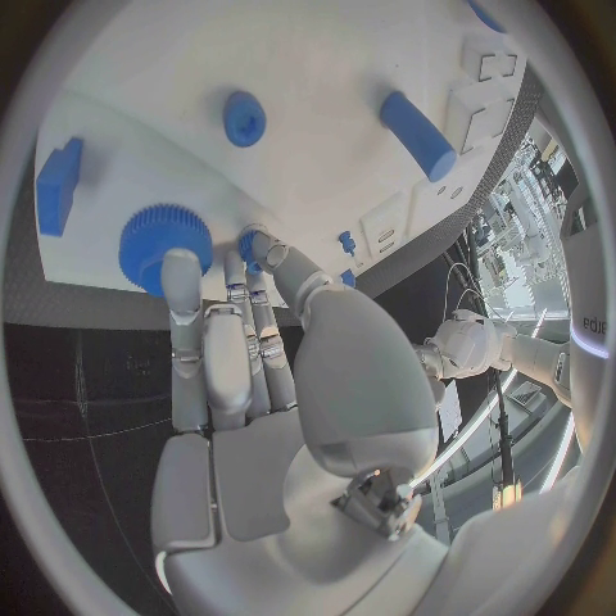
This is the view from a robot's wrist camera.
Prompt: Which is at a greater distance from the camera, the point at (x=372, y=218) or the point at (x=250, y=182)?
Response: The point at (x=372, y=218)

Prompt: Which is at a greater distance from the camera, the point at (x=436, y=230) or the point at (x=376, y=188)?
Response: The point at (x=436, y=230)

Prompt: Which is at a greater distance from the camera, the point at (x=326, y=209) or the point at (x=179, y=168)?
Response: The point at (x=326, y=209)

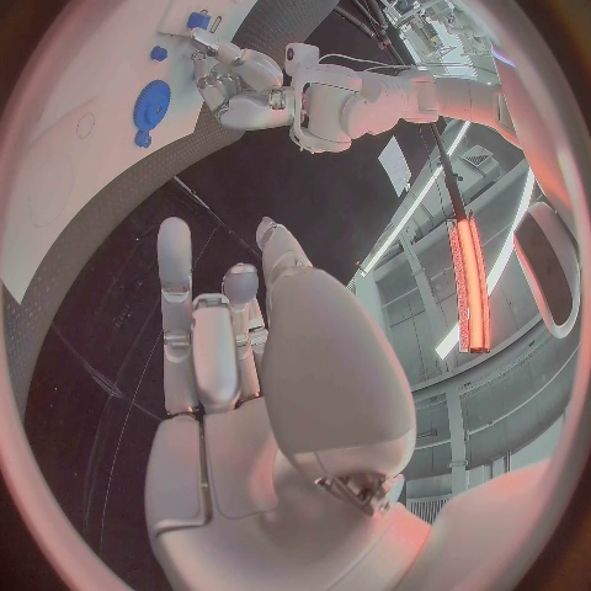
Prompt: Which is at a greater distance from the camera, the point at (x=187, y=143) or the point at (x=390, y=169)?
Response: The point at (x=390, y=169)

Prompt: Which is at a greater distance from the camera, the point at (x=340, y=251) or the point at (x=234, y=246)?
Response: The point at (x=340, y=251)

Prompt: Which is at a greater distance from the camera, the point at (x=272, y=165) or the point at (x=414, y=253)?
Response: The point at (x=414, y=253)

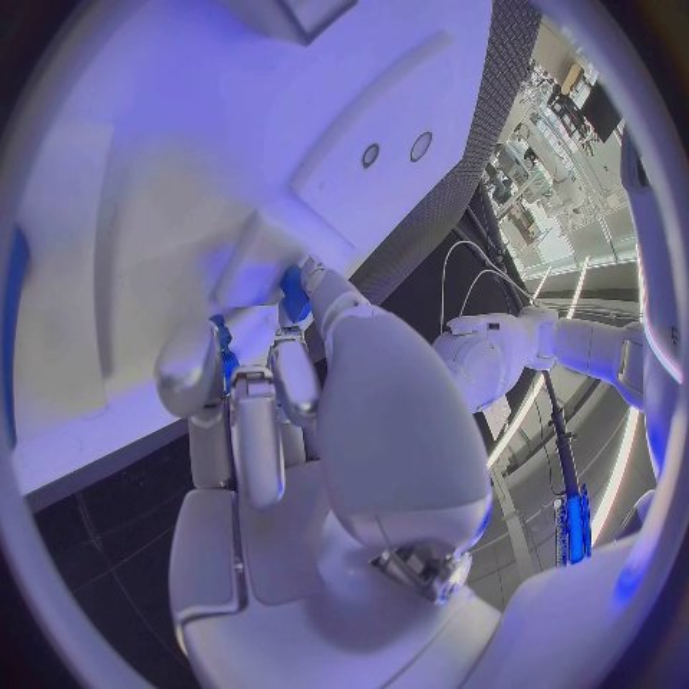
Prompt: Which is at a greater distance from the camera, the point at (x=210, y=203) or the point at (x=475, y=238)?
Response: The point at (x=475, y=238)

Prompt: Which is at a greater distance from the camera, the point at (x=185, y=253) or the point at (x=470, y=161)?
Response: The point at (x=470, y=161)

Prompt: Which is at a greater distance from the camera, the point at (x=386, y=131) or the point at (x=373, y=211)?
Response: The point at (x=373, y=211)

